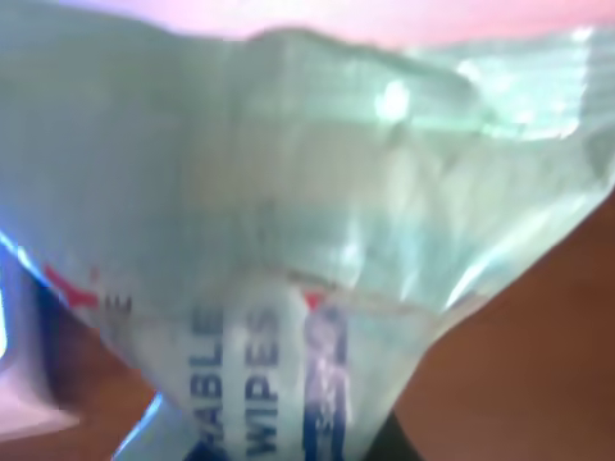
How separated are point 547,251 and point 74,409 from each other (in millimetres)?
327

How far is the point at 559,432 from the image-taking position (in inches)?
10.03

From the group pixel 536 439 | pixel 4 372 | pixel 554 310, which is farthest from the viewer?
pixel 554 310

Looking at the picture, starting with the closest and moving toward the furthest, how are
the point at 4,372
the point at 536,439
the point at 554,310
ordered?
the point at 4,372 < the point at 536,439 < the point at 554,310

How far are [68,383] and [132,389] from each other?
0.038m

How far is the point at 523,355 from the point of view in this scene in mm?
271

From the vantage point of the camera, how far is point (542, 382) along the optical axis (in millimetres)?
265

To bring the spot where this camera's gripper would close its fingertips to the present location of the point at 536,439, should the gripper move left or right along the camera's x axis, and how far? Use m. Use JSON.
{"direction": "right", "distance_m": 0.140}

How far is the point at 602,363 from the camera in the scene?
273 mm

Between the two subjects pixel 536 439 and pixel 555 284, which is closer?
pixel 536 439

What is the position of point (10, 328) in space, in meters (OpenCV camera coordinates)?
(-0.142, 0.047, 0.196)

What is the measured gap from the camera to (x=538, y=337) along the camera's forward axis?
10.87 inches

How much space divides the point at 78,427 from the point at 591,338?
12.88 inches

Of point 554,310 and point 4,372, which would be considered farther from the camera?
point 554,310

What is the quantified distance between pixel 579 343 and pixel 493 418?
0.264 feet

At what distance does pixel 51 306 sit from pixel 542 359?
317 mm

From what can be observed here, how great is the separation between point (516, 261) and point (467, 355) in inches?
3.04

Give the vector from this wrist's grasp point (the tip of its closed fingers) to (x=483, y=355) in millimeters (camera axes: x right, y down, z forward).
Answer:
(115, 46, 174)

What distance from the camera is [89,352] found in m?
0.252

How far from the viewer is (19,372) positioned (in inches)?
7.81

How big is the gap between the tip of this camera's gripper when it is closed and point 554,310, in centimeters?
25.5

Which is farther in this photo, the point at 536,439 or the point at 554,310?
the point at 554,310

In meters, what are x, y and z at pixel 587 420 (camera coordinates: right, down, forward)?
(0.174, 0.118, 0.258)

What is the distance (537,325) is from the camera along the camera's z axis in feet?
0.916

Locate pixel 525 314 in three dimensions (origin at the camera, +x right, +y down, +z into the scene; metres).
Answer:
(0.147, 0.057, 0.282)

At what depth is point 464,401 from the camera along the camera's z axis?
0.258m
